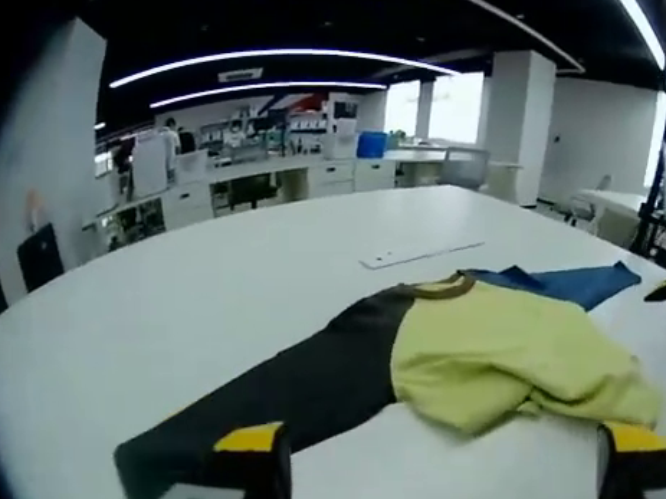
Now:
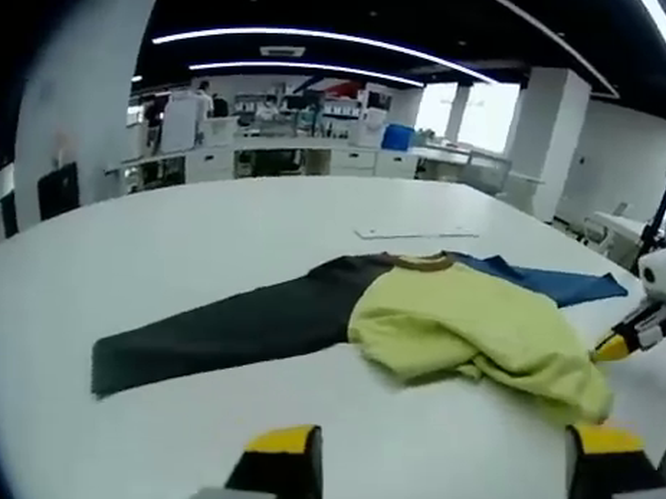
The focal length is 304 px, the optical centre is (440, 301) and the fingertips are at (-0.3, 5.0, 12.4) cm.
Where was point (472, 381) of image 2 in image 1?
[531, 418]
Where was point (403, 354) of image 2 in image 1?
[458, 405]
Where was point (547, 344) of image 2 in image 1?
[595, 363]
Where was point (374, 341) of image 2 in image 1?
[424, 396]
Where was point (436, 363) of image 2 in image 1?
[494, 408]
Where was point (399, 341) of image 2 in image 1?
[448, 390]
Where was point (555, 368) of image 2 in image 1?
[613, 390]
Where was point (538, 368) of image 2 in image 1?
[595, 392]
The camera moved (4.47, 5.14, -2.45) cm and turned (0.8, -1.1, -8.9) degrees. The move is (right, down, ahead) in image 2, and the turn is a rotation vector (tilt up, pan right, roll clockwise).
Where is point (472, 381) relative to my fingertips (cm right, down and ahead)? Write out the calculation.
Same point in image 1: (531, 418)
Lens distortion: too large to triangulate
Depth ≈ 30.1 cm
Right of the camera ≈ 3.3 cm
Down from the camera ≈ 8.2 cm
Offset = (right, down, depth) - fingertips = (3.3, 8.2, 30.1) - (-0.3, 5.0, 12.4) = (3.6, 3.2, 17.7) cm
If I closed now, would that point be between the fingertips? no
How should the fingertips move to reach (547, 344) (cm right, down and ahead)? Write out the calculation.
Same point in image 1: (595, 363)
Lens distortion: too large to triangulate
Depth ≈ 33.0 cm
Right of the camera ≈ 12.2 cm
Down from the camera ≈ 5.0 cm
Offset = (right, down, depth) - fingertips = (12.2, 5.0, 33.0) - (-0.3, 5.0, 12.4) = (12.5, 0.0, 20.6) cm
If I closed now, would that point be between the fingertips? no
